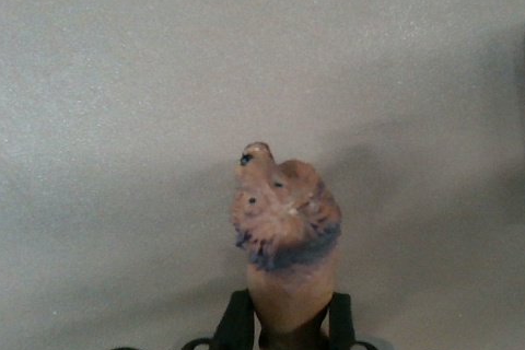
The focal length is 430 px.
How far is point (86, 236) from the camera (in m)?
0.18
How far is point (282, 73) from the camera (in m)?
0.17
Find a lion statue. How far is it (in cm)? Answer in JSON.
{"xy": [286, 237], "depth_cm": 11.5}
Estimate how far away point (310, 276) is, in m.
0.13
